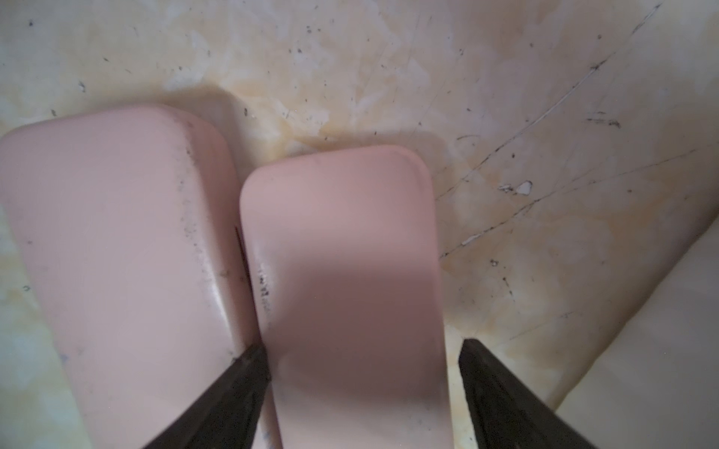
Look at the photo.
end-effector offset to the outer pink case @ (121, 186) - 0.082 m to the left, then 0.060 m up, then 0.018 m forward
